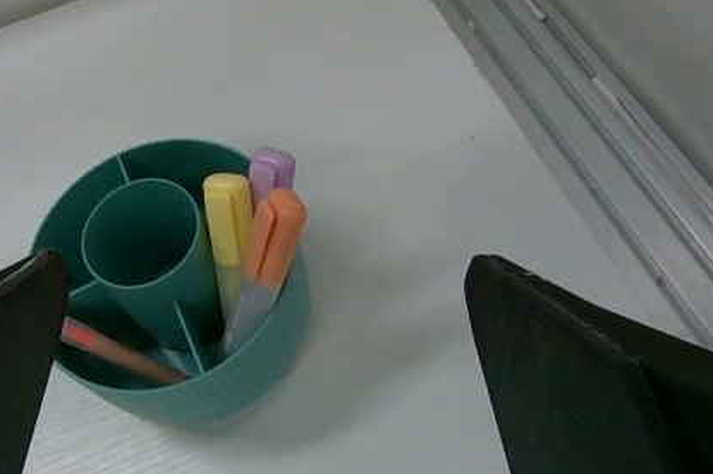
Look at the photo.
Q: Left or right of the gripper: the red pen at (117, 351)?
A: left
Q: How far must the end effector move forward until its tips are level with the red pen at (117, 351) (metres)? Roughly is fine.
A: 0.08 m
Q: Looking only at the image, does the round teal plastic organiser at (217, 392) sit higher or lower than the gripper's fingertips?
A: lower
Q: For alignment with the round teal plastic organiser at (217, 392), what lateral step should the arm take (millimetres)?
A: left by 23 mm
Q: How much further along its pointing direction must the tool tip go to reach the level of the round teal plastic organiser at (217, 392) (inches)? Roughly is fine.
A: 2 in
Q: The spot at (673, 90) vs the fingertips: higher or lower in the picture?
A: higher
